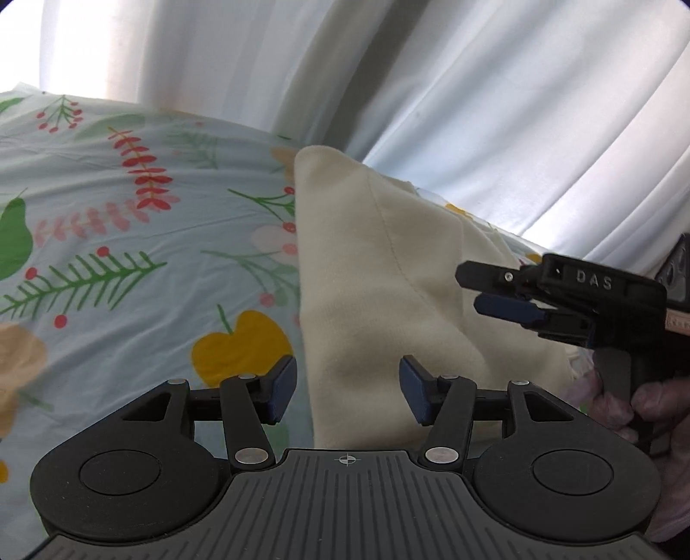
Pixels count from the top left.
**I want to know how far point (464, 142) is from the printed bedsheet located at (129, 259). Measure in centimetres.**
42.5 centimetres

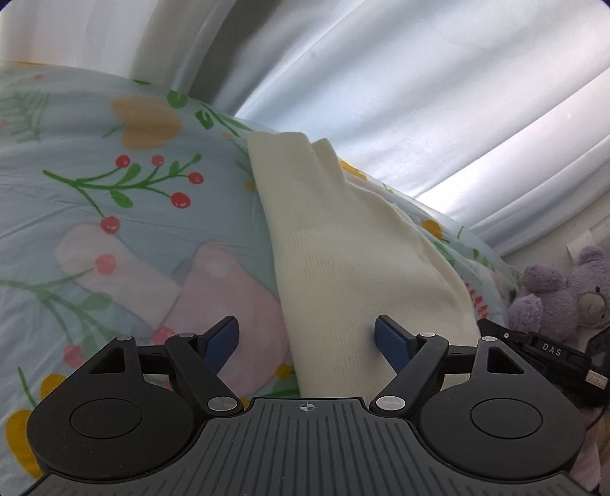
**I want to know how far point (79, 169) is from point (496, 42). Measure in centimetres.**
41.9 centimetres

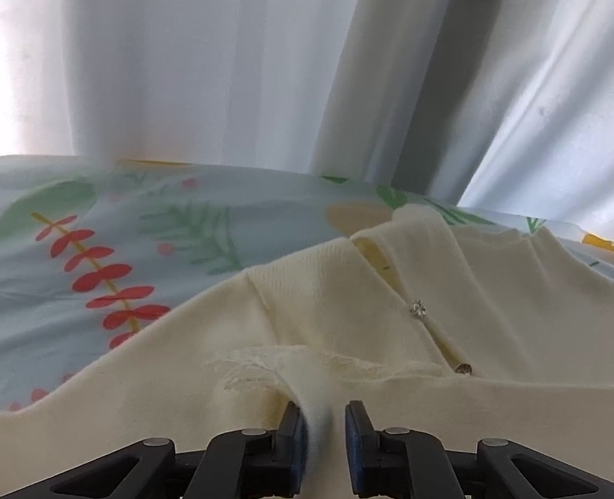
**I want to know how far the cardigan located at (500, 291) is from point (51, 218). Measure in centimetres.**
27.7 centimetres

